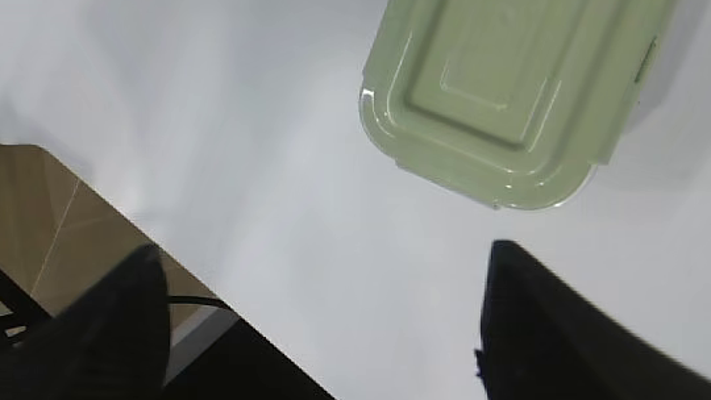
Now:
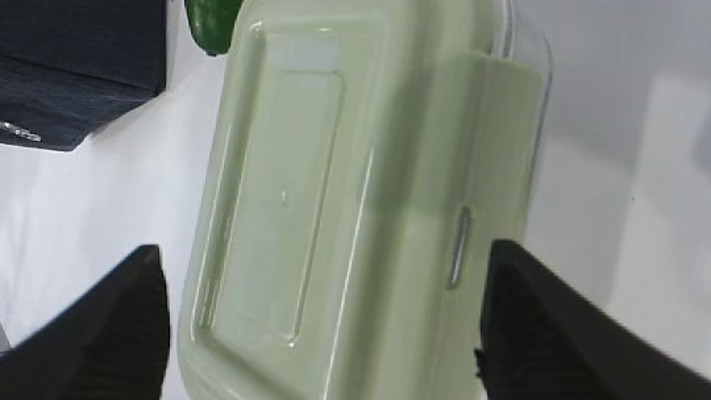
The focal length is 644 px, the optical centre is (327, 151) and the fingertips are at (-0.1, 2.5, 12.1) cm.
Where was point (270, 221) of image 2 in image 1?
[487, 28]
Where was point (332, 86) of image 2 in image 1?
out of view
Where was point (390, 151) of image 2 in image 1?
out of view
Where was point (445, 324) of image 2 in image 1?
[627, 101]
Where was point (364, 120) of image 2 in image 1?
out of view
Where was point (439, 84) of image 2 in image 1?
out of view
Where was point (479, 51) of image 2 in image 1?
out of view
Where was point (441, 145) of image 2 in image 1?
out of view
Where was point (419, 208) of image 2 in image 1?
[629, 34]
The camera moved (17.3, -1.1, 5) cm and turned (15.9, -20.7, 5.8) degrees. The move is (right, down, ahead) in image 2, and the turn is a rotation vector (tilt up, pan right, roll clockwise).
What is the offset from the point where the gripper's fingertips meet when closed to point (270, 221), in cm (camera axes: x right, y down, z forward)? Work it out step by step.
Match in image 1: (487, 28)
Lens distortion: small
Corrected for the turn = (487, 28) rotated by (-15.9, 20.7, -5.8) degrees = (760, 173)
Shift in x = 760 − 270 = 490 px
Pixels from centre = 760 − 327 = 433 px
Depth = (focal length × move right − pixels from centre × move ahead) / shift = (644 × 17.3 − 433 × 5) / 490 = (11141.2 − 2165) / 490 = 8976.2 / 490 = 18.3 cm
Right of the camera = (x − centre x) × depth / focal length = (270 − 327) × 18.3 / 644 = -1.6 cm
Down from the camera = (y − centre y) × depth / focal length = (221 − 151) × 18.3 / 644 = 2.0 cm
From the fingertips = (right, down, depth) − fingertips = (-1.6, 2.0, 18.3) − (-0.1, 2.5, 12.1) = (-1.5, -0.5, 6.2) cm
Between the fingers? no
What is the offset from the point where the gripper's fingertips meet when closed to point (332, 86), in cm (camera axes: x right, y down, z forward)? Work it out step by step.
Match in image 1: out of view, so can't triangulate
Depth ≈ 17.1 cm
Right of the camera = (x − centre x) × depth / focal length = (332 − 327) × 17.1 / 644 = 0.1 cm
Down from the camera = (y − centre y) × depth / focal length = (86 − 151) × 17.1 / 644 = -1.7 cm
From the fingertips = (right, down, depth) − fingertips = (0.1, -1.7, 17.1) − (-0.1, 2.5, 12.1) = (0.2, -4.2, 5.0) cm
Between the fingers? no
